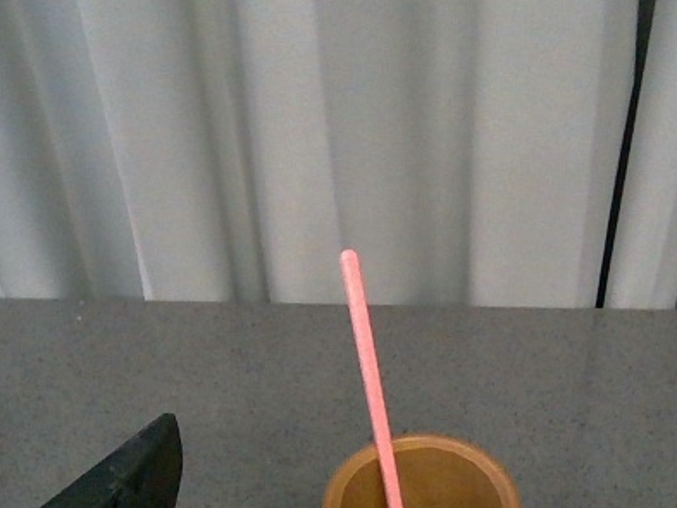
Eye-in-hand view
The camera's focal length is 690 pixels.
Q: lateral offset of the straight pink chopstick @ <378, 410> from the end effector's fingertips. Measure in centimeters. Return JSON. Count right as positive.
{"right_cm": -1.5}
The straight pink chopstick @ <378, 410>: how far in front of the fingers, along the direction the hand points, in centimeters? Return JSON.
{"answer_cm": 16.0}
